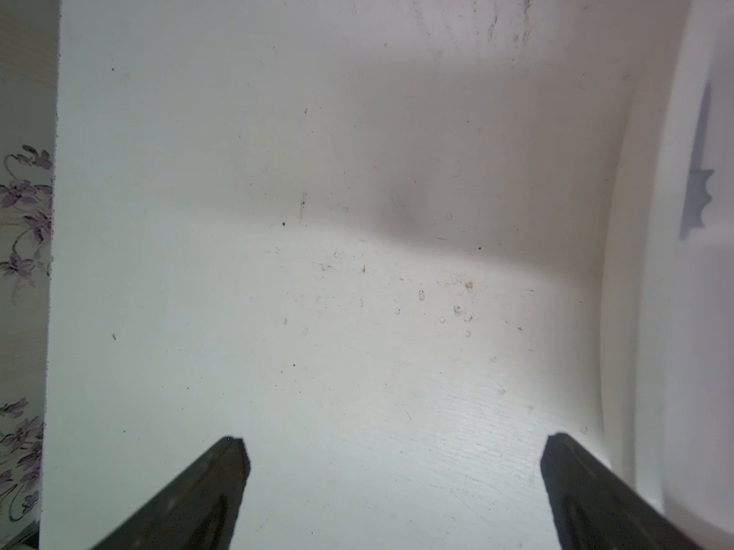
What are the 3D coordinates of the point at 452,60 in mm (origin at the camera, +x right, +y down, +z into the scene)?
(46, -109, 167)

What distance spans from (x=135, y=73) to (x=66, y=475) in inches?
11.17

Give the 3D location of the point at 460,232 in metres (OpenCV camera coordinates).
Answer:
(0.053, -0.022, 0.174)

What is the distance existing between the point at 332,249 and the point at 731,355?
214mm

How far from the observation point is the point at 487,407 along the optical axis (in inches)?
7.06

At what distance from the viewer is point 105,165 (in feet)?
0.764

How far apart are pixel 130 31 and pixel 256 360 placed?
0.214m

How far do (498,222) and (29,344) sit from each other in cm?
40.5

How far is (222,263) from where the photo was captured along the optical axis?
21.6 cm

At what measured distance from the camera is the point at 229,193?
0.689 ft

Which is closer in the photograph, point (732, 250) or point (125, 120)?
point (732, 250)

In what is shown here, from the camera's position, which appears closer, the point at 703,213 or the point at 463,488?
the point at 703,213

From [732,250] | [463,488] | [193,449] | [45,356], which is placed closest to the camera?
[732,250]

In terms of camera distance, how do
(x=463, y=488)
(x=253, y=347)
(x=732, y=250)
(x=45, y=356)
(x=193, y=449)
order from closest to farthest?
1. (x=732, y=250)
2. (x=463, y=488)
3. (x=253, y=347)
4. (x=193, y=449)
5. (x=45, y=356)

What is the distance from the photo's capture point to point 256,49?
0.643 feet

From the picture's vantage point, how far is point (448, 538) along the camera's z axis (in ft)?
0.634

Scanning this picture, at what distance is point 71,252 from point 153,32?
15.3 cm

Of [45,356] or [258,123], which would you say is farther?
[45,356]

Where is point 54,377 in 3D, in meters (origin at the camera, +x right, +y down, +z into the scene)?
(-0.233, 0.072, 0.264)

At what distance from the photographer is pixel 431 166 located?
0.573 feet

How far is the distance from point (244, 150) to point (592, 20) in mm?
202

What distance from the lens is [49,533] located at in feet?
0.922

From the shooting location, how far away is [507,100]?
0.161m
